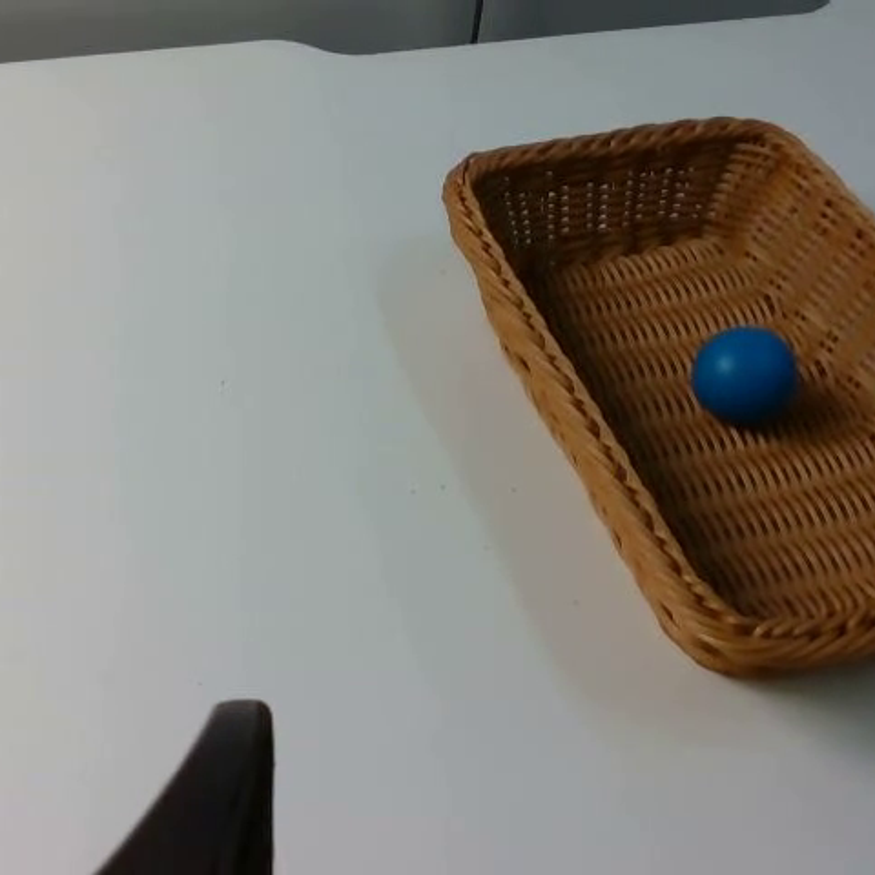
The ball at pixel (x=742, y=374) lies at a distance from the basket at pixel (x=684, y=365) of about 5.2 centimetres.
